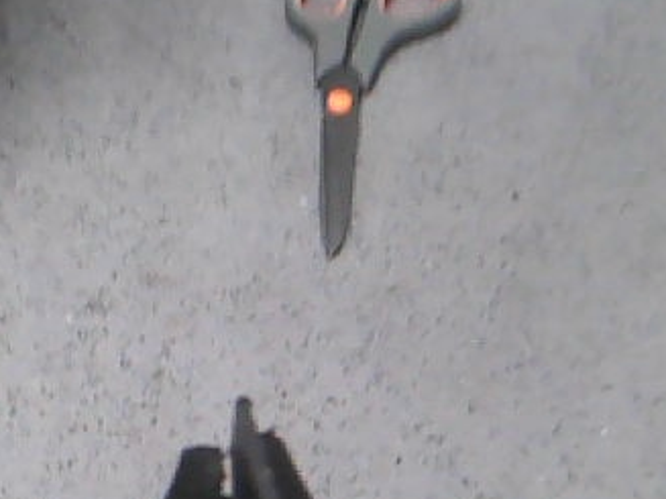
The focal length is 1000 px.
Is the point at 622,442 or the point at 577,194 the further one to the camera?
the point at 577,194

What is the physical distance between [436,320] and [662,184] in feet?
0.399

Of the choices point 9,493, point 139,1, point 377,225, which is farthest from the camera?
point 139,1

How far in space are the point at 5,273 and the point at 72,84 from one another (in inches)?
4.10

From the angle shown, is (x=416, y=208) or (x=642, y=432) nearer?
(x=642, y=432)

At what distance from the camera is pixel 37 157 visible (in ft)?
1.240

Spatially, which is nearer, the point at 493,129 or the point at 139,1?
the point at 493,129

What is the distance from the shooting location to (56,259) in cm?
34.6

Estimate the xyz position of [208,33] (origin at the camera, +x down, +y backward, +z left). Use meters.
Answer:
(-0.096, -0.441, 0.055)

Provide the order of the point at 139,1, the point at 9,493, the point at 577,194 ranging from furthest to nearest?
the point at 139,1, the point at 577,194, the point at 9,493

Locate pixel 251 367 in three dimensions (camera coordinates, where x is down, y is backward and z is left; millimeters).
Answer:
(39, -329, 27)

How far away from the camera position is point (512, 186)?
40.2cm

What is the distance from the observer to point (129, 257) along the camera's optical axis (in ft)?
1.154

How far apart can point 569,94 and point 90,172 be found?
0.207m

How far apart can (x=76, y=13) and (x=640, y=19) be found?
0.261m

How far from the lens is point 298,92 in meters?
0.423

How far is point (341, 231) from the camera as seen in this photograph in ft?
1.217

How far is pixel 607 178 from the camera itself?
412 mm

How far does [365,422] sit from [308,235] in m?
0.080

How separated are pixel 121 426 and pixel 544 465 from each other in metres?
0.131

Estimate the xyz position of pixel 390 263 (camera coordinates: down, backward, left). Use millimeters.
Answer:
(5, -367, -20)

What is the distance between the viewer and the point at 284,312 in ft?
1.132

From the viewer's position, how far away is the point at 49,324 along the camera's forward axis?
0.328 m
